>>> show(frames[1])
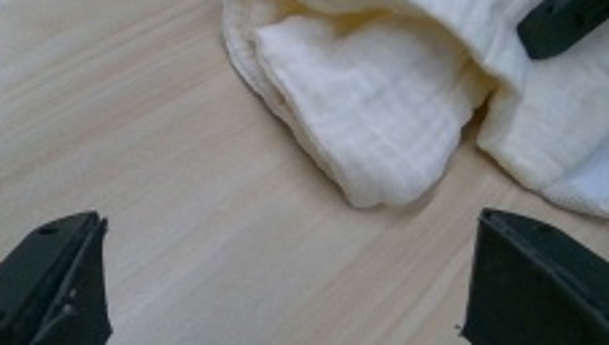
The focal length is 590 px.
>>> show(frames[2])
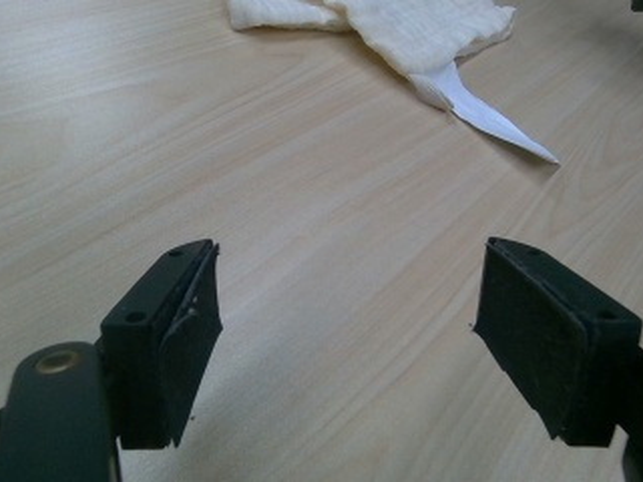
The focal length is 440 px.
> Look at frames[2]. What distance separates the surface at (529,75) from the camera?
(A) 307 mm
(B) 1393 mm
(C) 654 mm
A
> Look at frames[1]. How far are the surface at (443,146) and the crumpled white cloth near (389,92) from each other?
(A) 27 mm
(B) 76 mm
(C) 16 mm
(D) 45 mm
A
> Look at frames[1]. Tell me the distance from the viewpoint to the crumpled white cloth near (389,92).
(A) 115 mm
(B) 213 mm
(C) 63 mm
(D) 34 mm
B
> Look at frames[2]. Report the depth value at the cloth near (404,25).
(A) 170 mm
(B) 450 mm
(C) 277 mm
C
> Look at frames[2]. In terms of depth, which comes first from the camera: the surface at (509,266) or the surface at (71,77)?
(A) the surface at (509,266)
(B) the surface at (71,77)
A
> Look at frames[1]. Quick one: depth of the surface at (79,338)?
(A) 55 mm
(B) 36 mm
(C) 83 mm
C
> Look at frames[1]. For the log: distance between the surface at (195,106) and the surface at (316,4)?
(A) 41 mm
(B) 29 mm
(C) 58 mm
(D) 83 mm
C
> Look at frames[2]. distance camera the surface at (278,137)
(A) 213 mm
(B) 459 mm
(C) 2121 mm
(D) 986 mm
A
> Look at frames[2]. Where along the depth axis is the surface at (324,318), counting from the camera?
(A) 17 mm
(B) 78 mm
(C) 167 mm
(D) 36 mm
C
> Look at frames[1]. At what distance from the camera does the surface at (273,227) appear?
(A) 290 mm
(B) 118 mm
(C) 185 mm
C
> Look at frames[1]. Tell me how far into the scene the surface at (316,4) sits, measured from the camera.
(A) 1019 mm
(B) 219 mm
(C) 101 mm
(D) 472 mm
B
